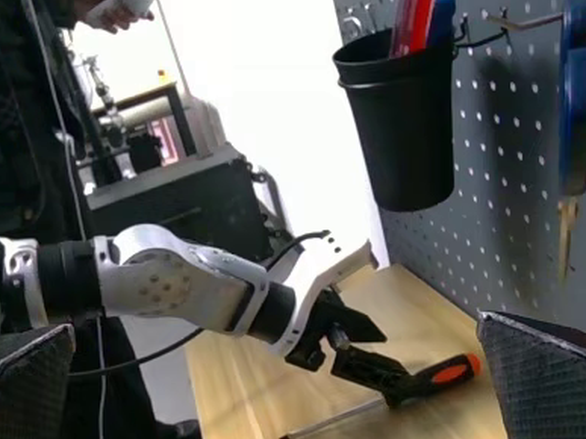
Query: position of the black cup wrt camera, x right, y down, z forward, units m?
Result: (0.115, -0.133, 0.384)
